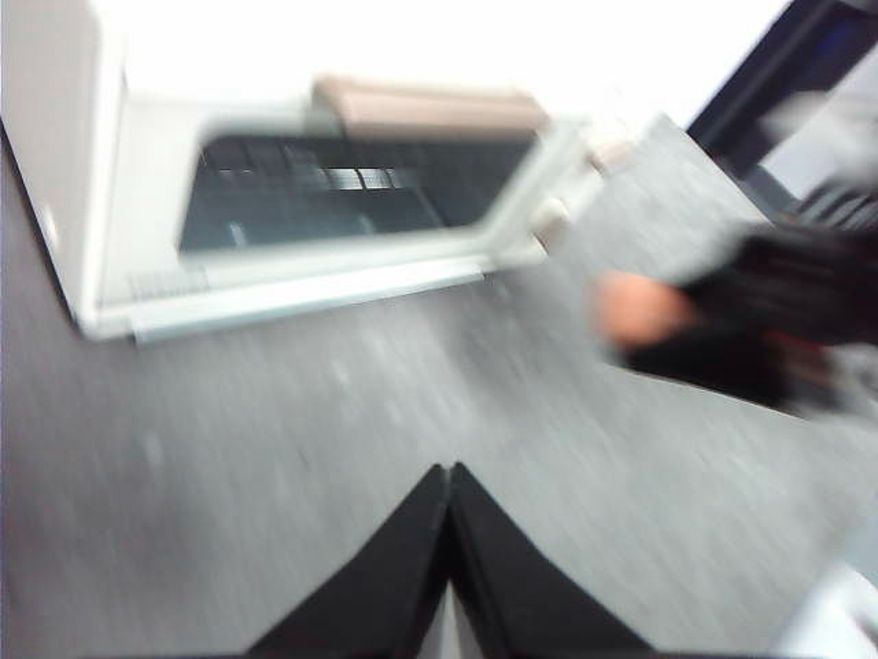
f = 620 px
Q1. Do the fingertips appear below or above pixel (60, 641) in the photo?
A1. In the photo, the fingertips are above pixel (60, 641).

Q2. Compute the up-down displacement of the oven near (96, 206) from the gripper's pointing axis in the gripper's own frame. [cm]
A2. Measured in the wrist cam image, the oven near (96, 206)'s vertical distance from the end effector's aim line is 2.8 centimeters up.

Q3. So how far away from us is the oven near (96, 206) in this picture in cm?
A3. Measured from the camera, the oven near (96, 206) is 26.3 centimeters away.

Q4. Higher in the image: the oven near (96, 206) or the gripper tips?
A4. The oven near (96, 206) is higher in the image.

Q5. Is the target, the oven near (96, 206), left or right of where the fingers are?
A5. From the hand's current position, the oven near (96, 206) is to the left.

